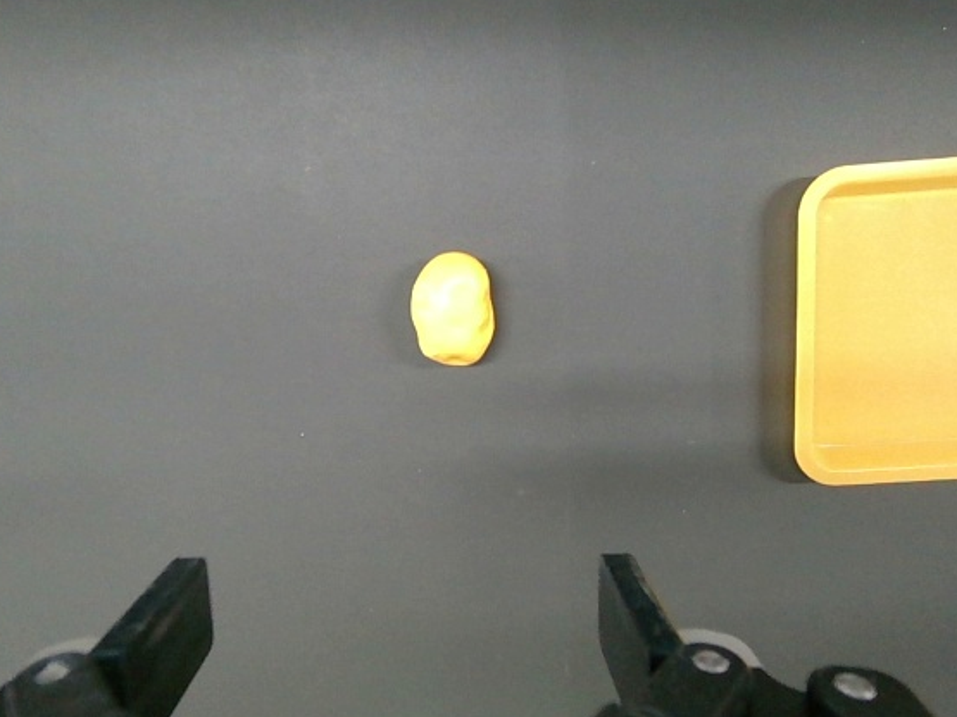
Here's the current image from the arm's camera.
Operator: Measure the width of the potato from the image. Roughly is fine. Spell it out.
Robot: Sixty-eight millimetres.
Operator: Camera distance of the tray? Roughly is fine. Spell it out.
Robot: Five hundred sixty millimetres.
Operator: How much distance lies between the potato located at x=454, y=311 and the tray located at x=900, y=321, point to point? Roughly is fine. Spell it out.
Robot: Three hundred seventy-nine millimetres.
